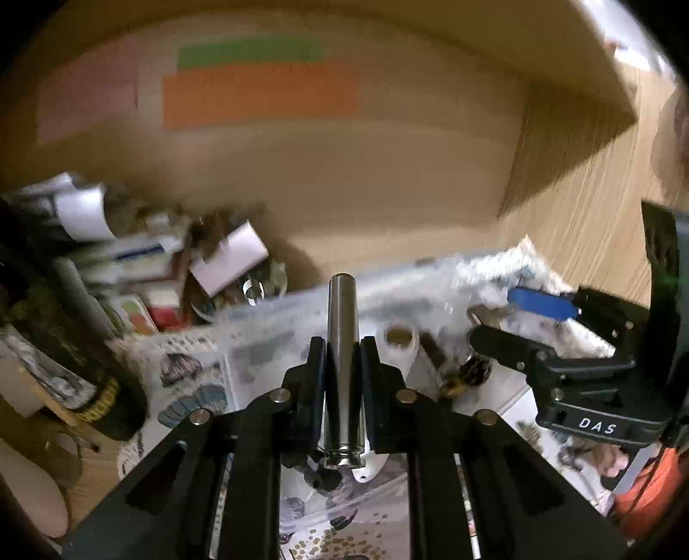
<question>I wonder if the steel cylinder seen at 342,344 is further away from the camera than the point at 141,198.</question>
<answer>no</answer>
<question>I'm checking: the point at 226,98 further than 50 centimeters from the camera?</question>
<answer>no</answer>
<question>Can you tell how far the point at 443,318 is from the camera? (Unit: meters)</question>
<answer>0.305 meters</answer>
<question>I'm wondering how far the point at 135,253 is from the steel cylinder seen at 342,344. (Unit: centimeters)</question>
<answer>16.7 centimeters</answer>
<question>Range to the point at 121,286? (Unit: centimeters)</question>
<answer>14.7 centimeters</answer>
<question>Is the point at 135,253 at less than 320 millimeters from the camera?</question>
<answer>yes</answer>
